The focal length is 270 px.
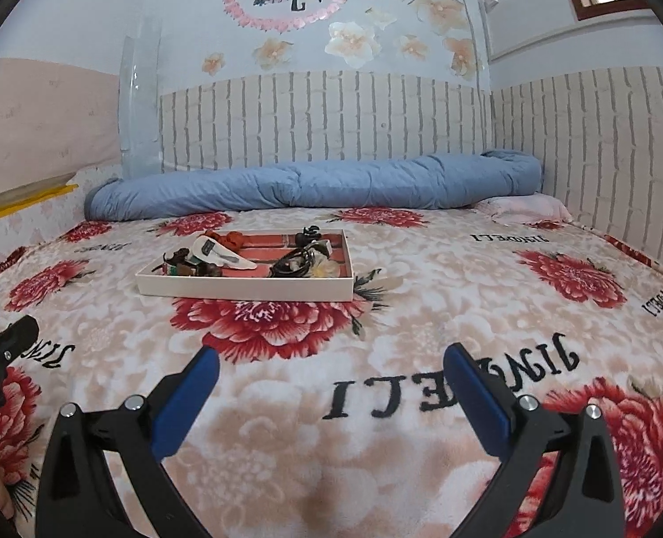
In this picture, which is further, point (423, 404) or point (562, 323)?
point (562, 323)

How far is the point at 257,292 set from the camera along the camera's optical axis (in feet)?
1.144

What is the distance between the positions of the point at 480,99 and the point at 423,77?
0.353 m

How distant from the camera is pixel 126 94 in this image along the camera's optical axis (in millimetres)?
951

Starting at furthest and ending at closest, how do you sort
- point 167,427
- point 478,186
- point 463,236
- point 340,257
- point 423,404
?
point 478,186, point 463,236, point 340,257, point 423,404, point 167,427

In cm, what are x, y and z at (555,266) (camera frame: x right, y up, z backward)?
(48.5, 0.4, -44.4)

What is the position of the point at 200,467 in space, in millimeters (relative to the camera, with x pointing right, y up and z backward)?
(-89, -136, -134)

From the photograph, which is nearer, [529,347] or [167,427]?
[167,427]

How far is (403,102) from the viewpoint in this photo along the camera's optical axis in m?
1.156

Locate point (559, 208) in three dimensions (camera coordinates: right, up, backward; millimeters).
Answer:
(887, 232, -768)

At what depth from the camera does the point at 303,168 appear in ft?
3.168

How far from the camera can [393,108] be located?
3.834ft

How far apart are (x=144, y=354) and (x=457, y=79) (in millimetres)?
1656

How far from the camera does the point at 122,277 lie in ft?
1.317

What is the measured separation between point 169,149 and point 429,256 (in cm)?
140.0

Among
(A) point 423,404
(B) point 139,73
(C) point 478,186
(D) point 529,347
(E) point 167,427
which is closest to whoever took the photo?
(E) point 167,427

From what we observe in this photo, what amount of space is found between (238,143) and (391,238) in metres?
1.036

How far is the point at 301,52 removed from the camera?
103.2 centimetres

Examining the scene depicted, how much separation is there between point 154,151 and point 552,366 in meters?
1.702

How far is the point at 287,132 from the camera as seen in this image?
47.32 inches

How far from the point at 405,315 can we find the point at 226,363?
0.212 m

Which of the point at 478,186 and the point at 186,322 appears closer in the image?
the point at 186,322

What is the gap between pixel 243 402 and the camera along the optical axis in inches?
7.86
